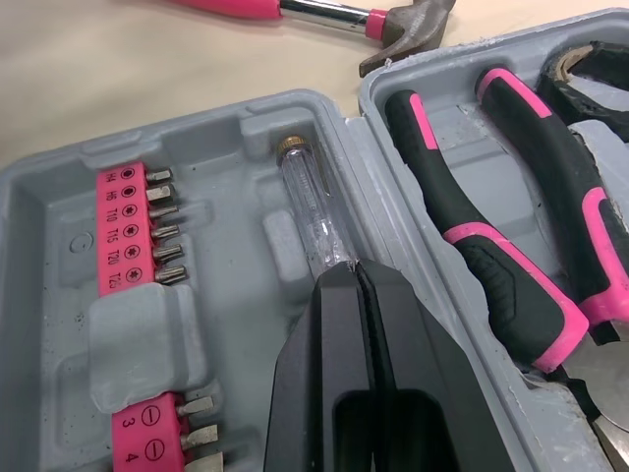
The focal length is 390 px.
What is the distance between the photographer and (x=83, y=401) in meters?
0.108

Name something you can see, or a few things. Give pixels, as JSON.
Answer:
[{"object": "clear driver handle", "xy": [314, 221]}]

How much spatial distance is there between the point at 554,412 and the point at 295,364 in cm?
7.1

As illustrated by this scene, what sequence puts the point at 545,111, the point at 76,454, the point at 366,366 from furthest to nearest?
1. the point at 545,111
2. the point at 76,454
3. the point at 366,366

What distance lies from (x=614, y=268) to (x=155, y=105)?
0.595 feet

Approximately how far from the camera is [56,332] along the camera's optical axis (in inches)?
4.66

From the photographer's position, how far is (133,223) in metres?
0.121

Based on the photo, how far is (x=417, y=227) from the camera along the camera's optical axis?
0.116 m

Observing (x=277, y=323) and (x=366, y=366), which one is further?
(x=277, y=323)

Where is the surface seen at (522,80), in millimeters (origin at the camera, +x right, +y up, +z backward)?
(81, 62, -151)

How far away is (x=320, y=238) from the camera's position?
0.123 m

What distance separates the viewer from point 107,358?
0.099 metres

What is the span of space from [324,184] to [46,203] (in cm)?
10.1

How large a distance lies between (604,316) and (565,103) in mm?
81

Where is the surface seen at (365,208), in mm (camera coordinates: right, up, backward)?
(15, 9, -119)

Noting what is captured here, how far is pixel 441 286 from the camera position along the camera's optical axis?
0.107 m

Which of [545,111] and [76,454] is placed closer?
[76,454]

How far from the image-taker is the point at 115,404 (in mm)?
94
